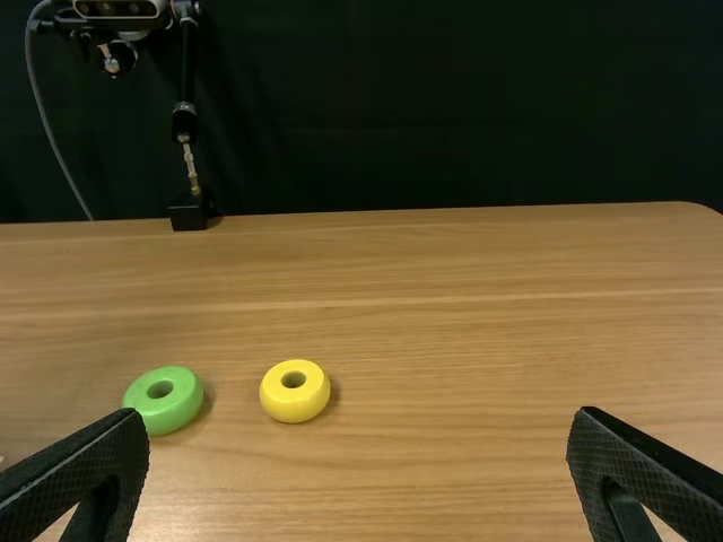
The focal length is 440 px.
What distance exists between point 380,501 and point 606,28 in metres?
0.679

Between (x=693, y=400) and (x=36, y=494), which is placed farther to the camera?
(x=693, y=400)

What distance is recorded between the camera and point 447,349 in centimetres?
36.0

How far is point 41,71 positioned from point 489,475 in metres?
0.770

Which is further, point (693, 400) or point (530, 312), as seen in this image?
point (530, 312)

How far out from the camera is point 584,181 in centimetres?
71.4

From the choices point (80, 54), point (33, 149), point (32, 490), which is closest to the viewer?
point (32, 490)

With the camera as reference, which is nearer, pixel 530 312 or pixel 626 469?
pixel 626 469

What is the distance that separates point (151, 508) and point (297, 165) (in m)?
0.558

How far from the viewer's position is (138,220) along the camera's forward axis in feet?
2.046

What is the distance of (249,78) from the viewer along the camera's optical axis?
64.9 cm

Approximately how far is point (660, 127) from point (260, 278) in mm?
648

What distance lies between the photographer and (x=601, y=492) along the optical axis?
82 millimetres

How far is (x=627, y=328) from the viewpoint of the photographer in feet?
1.231

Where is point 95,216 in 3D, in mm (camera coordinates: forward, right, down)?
(746, -444, -98)

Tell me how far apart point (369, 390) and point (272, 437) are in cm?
7.8

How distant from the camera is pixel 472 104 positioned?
65.7 cm

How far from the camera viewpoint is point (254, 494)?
0.838 feet

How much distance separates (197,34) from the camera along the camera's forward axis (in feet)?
2.047

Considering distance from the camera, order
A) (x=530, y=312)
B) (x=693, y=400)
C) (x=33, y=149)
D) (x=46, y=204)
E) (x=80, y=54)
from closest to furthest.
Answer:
(x=693, y=400) < (x=530, y=312) < (x=80, y=54) < (x=33, y=149) < (x=46, y=204)

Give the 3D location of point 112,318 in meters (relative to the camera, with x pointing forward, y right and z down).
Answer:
(0.417, -0.232, 0.044)

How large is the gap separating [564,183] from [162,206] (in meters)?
0.671

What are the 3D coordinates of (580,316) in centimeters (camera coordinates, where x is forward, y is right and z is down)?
(39.3, 20.3, 3.9)
